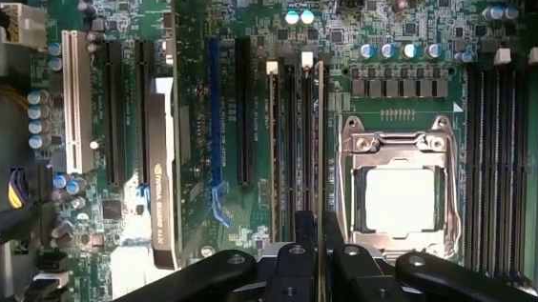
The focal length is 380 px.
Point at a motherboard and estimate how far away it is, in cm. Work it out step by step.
Pixel: (352, 90)
Opposite edges: (35, 132), (534, 88)
Size in the image = sqrt((534 - 35)^2 + (132 - 88)^2) = 501 px
True size ≈ 31.1 cm
Depth = focal length * true size / size in the image = 380 * 31.1 / 501 = 23.6 cm
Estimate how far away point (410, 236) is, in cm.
23.5
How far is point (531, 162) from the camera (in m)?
0.237
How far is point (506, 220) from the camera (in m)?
0.236
